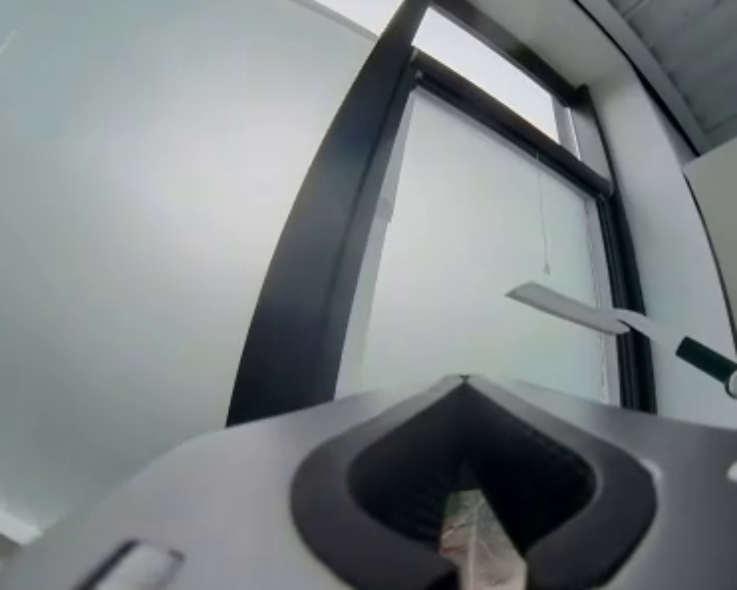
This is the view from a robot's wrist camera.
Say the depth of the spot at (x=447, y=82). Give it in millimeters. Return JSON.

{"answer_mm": 576}

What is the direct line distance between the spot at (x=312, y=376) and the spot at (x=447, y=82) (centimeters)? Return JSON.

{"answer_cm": 67}

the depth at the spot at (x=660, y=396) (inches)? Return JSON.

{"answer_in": 22}

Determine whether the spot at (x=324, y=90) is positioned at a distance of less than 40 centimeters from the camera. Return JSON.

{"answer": false}

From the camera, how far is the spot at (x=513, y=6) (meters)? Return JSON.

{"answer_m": 0.77}

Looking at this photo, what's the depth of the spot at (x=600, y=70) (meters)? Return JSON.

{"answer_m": 0.85}

